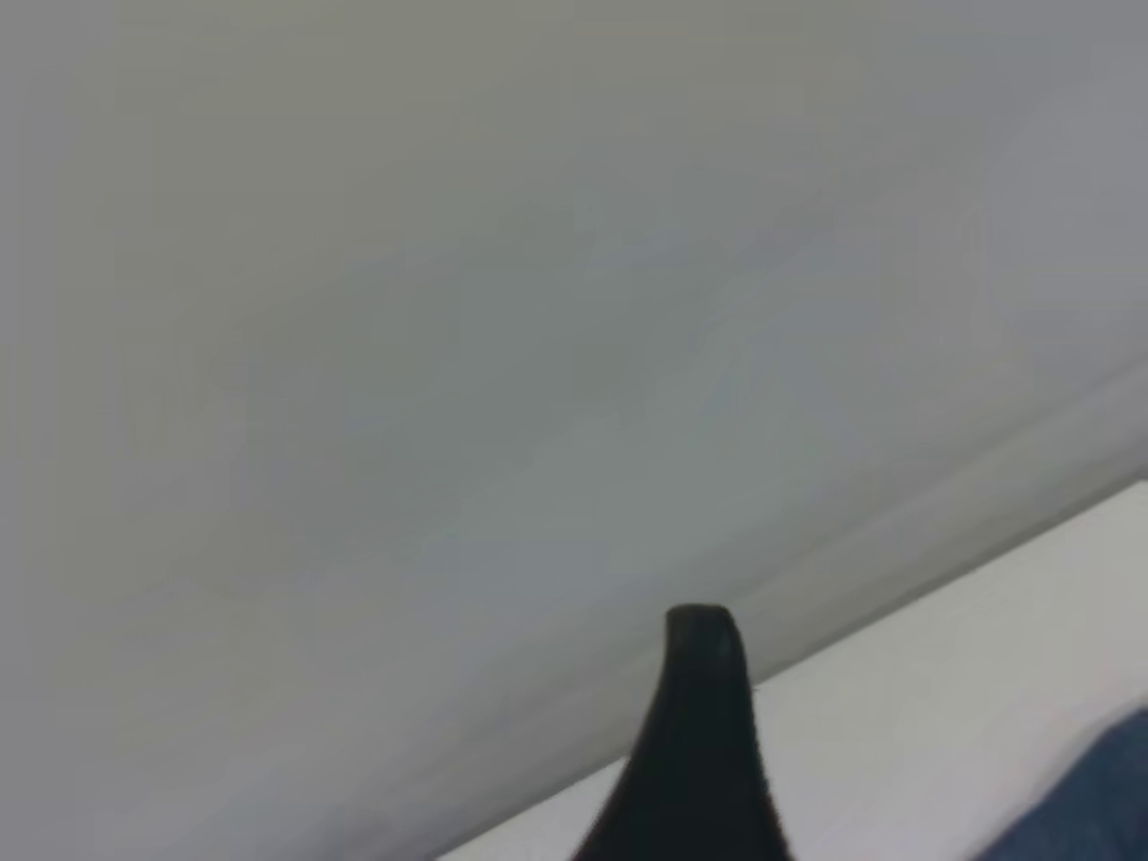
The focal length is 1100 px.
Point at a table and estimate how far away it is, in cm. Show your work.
Location: (933, 716)
Edges: (931, 594), (1038, 795)
Apparent size = √((1038 − 931)² + (795 − 594)²) = 228 px
Actual size ≈ 16.4 cm
Depth = focal length × actual size ÷ apparent size = 1100 × 16.4 ÷ 228 = 79.1 cm
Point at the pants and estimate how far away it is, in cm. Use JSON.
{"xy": [1113, 806], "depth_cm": 67.5}
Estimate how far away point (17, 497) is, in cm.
57.6
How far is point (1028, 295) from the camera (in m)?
0.765
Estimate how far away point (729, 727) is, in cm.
9.9
